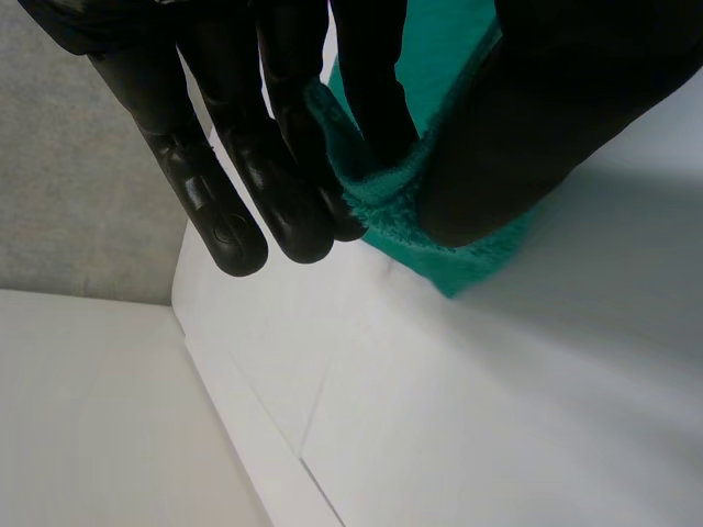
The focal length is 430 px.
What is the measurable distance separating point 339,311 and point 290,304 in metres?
0.084

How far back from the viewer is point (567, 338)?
189 mm

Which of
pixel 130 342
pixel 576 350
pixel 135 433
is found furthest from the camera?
pixel 130 342

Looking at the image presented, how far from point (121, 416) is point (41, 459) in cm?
8.6

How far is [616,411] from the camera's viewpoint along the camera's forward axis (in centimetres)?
16.9

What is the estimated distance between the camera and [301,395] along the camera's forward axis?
14.16 inches

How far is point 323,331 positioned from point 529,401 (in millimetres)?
184

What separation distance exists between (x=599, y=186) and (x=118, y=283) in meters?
0.772

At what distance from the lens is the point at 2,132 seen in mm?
609

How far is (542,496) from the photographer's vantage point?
0.612 feet

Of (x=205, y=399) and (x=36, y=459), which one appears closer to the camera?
(x=36, y=459)

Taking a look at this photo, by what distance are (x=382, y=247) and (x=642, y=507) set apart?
0.620 feet

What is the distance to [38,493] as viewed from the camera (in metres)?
0.346

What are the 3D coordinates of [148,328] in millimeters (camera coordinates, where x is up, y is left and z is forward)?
(-98, 322, 678)

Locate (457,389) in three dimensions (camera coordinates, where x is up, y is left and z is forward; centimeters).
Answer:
(-6.6, -5.7, 23.2)

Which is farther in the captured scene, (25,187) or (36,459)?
(25,187)

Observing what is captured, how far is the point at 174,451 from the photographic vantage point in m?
0.426

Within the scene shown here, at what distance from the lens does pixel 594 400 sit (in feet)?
0.579

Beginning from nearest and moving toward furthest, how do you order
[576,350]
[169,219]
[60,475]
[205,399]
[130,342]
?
[576,350], [60,475], [205,399], [130,342], [169,219]

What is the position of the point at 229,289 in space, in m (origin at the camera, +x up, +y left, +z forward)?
(-0.028, 0.156, 0.546)

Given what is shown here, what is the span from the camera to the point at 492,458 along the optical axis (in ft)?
0.683

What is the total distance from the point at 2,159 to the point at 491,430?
74.4 cm

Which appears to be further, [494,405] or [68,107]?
[68,107]
